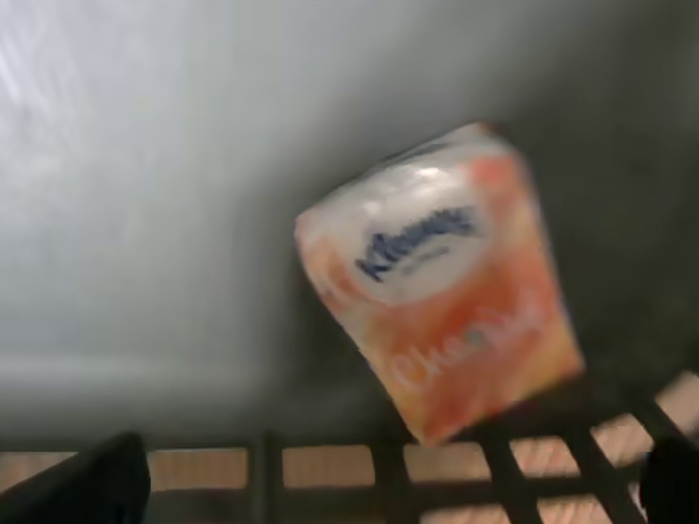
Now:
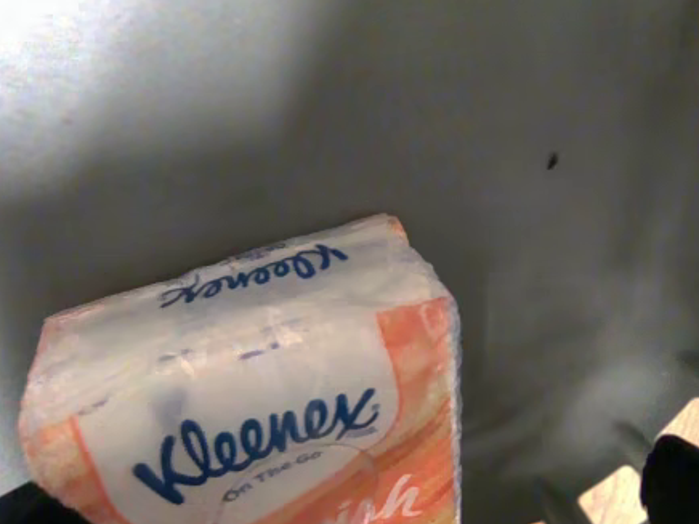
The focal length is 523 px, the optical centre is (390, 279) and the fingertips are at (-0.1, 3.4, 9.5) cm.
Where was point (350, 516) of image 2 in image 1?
[494, 326]
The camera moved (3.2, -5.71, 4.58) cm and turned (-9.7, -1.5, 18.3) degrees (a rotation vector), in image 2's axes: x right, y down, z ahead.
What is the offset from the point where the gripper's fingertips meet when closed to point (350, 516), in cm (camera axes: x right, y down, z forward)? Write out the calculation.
Same point in image 1: (494, 326)
Lens distortion: small
Corrected for the turn = (494, 326) rotated by (9.7, 1.5, -18.3) degrees = (504, 201)
Parallax in y = 201 - 516 = -315 px
Pixels from centre = 201 - 279 = -78 px
Depth = (focal length * move down - pixels from centre * move ahead) / parallax = (523 * (-5.71) - (-78) * 4.58) / (-315) = (-2986.33 - (-357.24)) / (-315) = -2629.09 / (-315) = 8.3 cm
Right of the camera = (x - centre x) * depth / focal length = (350 - 390) * 8.3 / 523 = -0.6 cm
Down from the camera = (y - centre y) * depth / focal length = (516 - 279) * 8.3 / 523 = 3.8 cm
From the fingertips = (right, down, depth) - fingertips = (-0.6, 3.8, 8.3) - (-0.1, 3.4, 9.5) = (-0.5, 0.4, -1.2) cm
If I closed now, would that point be between the fingertips? yes
